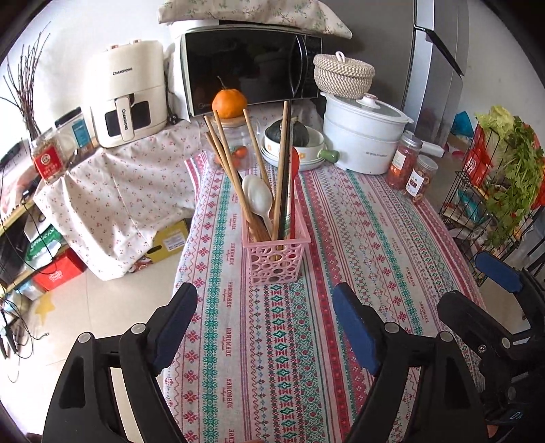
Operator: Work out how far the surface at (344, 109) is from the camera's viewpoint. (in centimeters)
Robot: about 39.8 centimeters
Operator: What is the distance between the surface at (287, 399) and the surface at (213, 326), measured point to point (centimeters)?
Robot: about 13.9 centimeters
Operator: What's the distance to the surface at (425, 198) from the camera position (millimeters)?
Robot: about 459 millimeters
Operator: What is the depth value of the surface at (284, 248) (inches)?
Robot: about 9.7 inches
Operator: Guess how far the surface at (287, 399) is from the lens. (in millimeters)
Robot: about 192 millimeters
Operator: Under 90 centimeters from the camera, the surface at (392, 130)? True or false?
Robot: true
